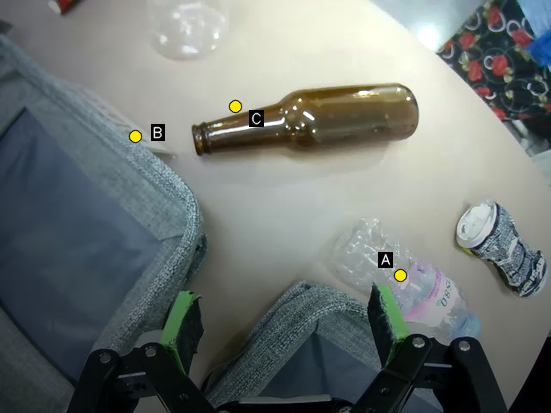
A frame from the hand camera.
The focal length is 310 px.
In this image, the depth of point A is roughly 26.8 centimeters.
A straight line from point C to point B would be 9.5 centimeters long.
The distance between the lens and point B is 24.5 centimeters.
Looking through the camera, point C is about 27.6 centimeters away.
